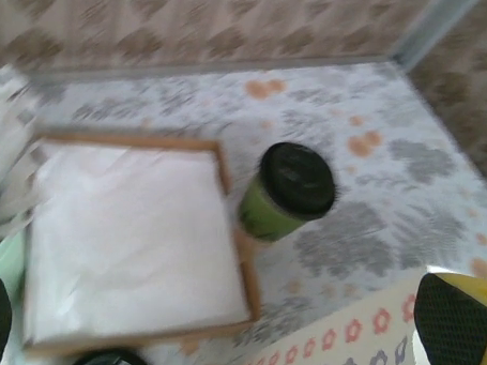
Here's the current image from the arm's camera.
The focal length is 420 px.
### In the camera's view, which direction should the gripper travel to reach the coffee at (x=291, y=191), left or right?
right

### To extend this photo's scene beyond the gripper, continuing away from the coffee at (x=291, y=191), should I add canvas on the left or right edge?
left

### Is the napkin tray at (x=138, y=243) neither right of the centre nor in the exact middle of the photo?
yes

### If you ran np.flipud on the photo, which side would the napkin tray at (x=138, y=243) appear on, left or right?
left

